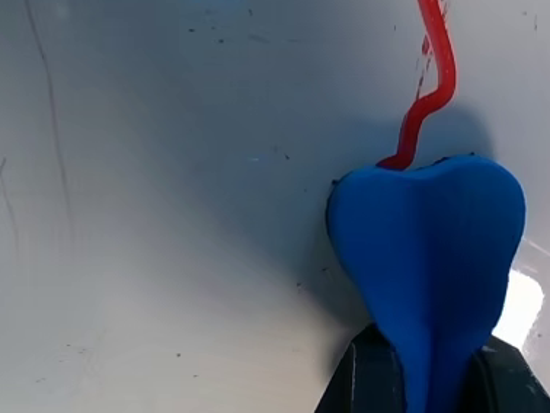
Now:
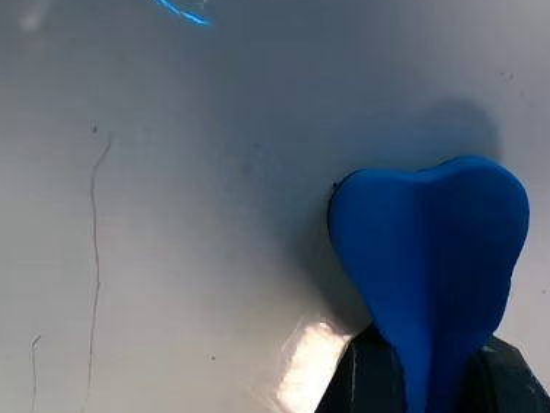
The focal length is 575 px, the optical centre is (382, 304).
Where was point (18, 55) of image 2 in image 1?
out of view
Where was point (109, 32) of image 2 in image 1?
out of view
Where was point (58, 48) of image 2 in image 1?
out of view
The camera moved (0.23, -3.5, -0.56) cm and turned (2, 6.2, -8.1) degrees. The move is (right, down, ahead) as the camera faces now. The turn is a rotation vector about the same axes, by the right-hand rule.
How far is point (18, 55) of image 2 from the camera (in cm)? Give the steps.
In image 1: out of view, so can't triangulate
Depth: about 9.1 cm
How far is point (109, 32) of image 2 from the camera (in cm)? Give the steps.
In image 1: out of view, so can't triangulate
Depth: about 9.2 cm
